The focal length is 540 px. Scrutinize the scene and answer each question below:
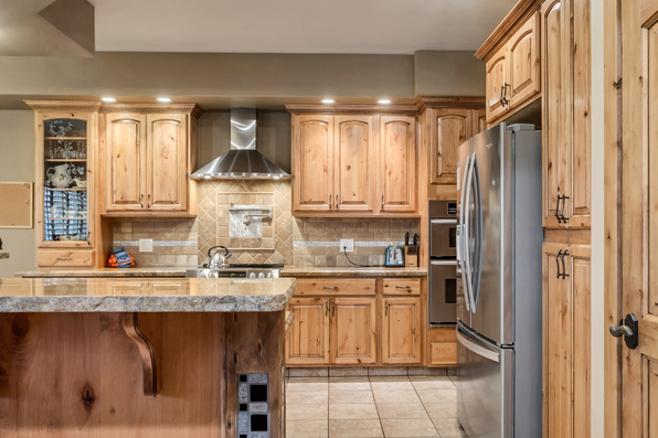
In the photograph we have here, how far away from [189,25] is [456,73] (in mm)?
2134

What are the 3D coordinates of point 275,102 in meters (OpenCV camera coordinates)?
(-0.46, -1.02, 4.73)

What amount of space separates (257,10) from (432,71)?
1.53 m

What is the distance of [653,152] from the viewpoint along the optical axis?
1.50 m

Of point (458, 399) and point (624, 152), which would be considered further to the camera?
point (458, 399)

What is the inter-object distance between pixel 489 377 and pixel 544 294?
20.8 inches

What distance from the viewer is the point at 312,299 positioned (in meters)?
4.57

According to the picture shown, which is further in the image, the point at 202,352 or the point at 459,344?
the point at 459,344

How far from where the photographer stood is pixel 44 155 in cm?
473

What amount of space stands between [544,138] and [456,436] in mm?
1864

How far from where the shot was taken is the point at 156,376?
4.71 ft

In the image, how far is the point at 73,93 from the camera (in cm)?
456

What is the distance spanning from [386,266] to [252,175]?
1470 millimetres

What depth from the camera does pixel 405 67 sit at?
4.58m

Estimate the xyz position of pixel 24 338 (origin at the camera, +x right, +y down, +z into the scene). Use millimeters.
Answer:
(-824, 326, 1487)

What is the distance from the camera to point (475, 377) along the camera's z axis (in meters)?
2.87

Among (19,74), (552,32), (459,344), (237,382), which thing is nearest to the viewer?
(237,382)

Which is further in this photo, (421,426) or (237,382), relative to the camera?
(421,426)

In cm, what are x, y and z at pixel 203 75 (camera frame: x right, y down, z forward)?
(-103, -119, 455)

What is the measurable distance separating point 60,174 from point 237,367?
13.0 ft

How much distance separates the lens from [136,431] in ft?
4.82

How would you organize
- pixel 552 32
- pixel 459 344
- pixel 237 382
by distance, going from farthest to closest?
1. pixel 459 344
2. pixel 552 32
3. pixel 237 382

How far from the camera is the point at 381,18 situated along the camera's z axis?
384 centimetres
